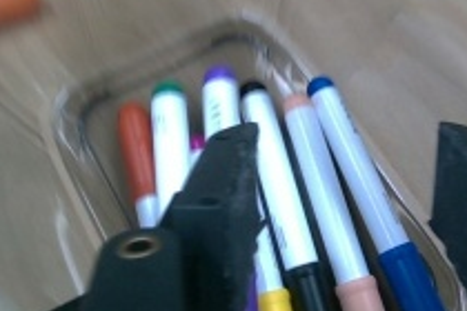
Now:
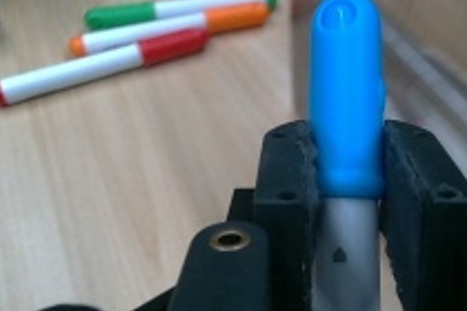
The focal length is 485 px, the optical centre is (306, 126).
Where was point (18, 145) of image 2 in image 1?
out of view
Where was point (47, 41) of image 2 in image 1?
out of view
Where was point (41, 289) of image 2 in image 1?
out of view
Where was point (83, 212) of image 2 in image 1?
out of view
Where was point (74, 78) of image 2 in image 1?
out of view
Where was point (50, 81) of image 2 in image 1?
out of view
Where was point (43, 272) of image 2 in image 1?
out of view
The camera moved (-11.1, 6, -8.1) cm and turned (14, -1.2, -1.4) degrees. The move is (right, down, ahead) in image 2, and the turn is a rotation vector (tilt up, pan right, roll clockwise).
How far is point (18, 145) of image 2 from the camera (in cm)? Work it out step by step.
Same point in image 1: out of view, so can't triangulate
Estimated depth ≈ 27.2 cm
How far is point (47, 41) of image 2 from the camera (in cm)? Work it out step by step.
Same point in image 1: out of view, so can't triangulate
Estimated depth ≈ 32.5 cm
